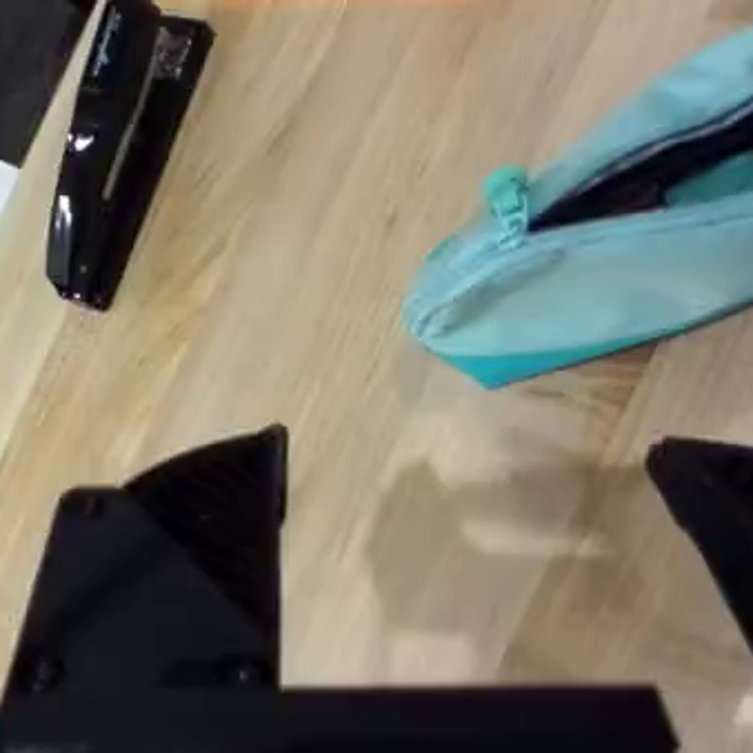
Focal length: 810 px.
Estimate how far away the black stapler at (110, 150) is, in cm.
49.6
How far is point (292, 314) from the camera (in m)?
0.45
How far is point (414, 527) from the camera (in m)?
0.40
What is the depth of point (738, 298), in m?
0.32
